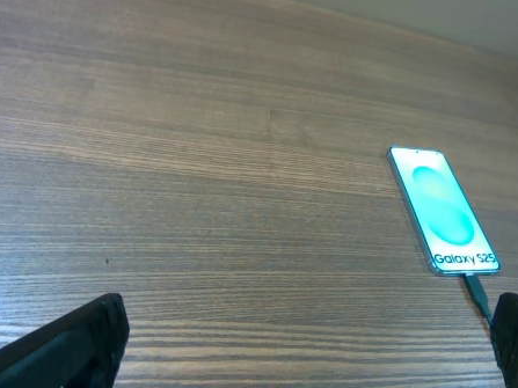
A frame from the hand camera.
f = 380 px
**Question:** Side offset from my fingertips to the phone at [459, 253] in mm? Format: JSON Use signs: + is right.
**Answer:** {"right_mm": 128}

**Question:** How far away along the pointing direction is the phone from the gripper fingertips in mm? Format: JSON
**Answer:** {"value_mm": 195}

